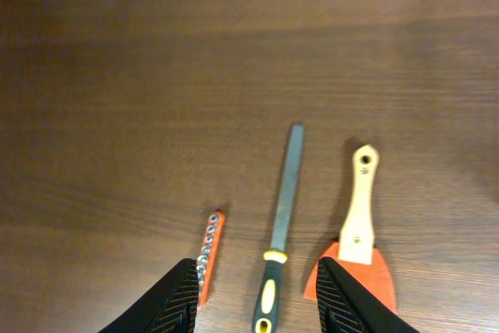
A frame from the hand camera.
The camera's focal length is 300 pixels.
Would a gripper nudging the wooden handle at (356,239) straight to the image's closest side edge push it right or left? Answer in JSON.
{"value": "right"}
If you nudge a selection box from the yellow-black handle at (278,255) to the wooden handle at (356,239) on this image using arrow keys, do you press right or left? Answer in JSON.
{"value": "right"}
